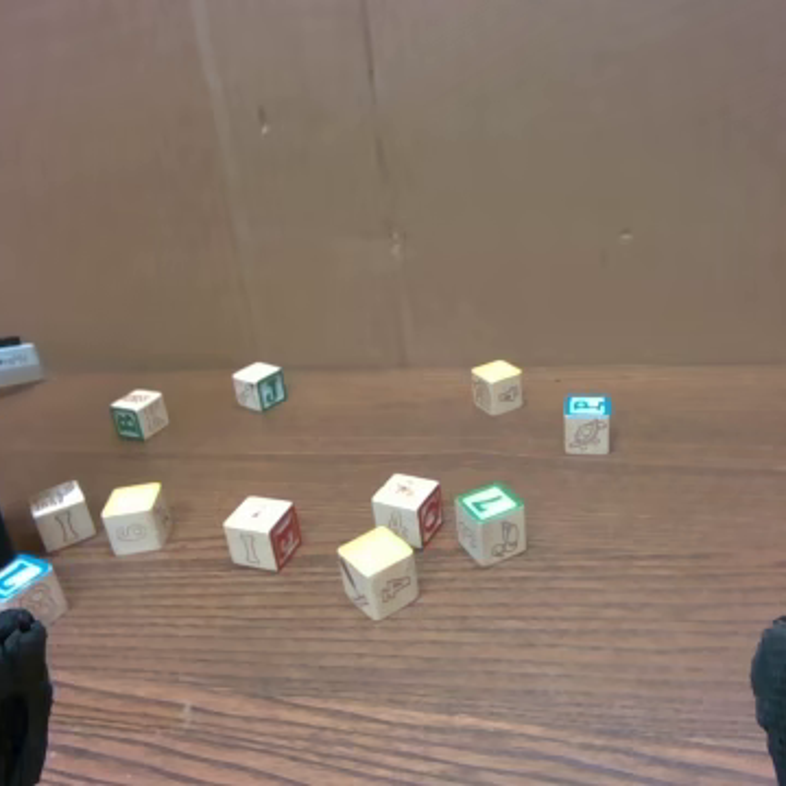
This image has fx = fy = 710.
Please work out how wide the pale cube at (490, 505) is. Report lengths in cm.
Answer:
around 3.7 cm
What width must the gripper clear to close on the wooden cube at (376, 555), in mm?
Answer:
around 41 mm
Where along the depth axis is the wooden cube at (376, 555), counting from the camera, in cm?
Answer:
around 36.3 cm
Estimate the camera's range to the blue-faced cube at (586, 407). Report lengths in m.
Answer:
around 0.479 m
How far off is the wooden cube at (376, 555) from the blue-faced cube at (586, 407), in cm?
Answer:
around 19.3 cm
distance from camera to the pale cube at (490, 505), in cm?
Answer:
around 39.0 cm
